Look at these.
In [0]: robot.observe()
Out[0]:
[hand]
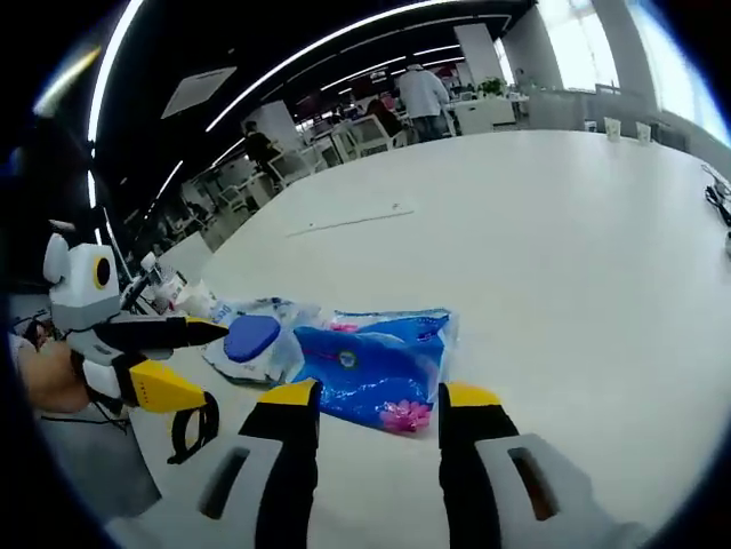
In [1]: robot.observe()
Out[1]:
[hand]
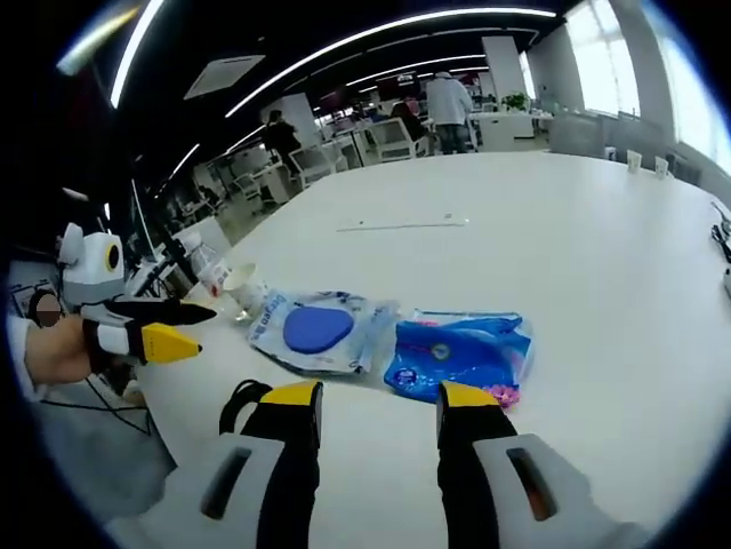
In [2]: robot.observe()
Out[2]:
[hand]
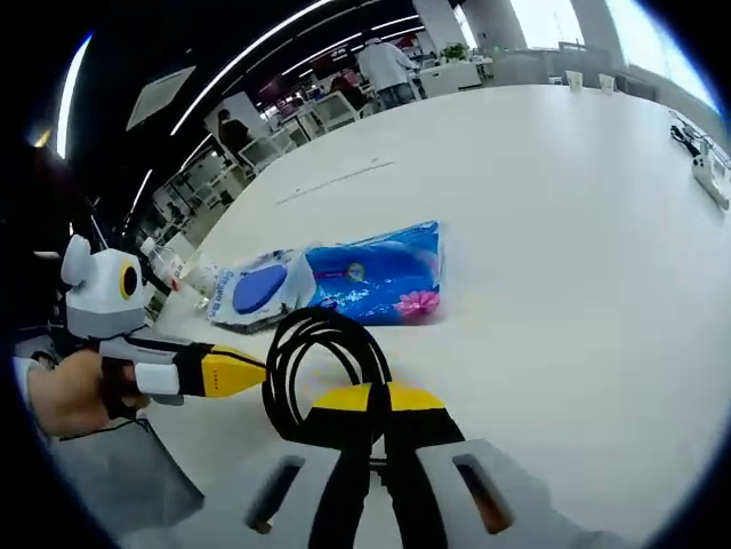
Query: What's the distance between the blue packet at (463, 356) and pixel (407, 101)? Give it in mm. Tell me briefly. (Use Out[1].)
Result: 3426 millimeters
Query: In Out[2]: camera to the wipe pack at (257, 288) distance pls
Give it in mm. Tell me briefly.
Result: Close to 301 millimeters.
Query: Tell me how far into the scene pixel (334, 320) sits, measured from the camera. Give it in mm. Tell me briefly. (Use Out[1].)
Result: Estimated at 306 millimeters.
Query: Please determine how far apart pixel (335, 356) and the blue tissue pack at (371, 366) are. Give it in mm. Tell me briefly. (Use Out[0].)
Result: 35 millimeters or so.
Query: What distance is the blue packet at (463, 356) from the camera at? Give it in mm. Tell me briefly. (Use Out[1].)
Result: Maybe 212 millimeters.
